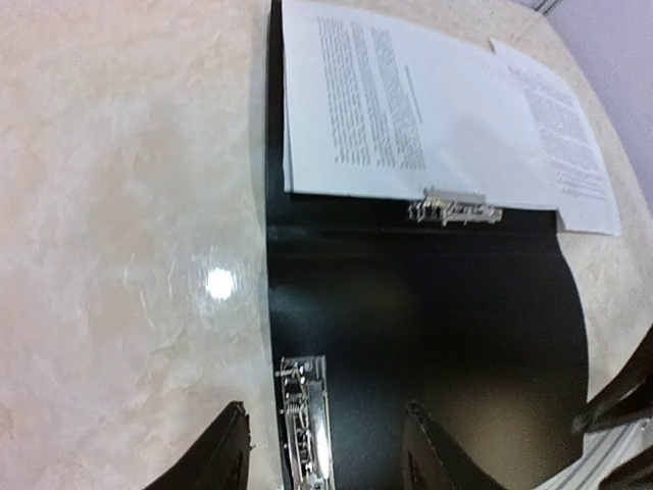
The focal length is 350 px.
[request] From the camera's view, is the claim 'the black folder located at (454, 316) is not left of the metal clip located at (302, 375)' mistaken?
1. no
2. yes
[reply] 1
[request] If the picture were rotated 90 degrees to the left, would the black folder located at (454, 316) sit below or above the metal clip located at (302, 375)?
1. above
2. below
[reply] 1
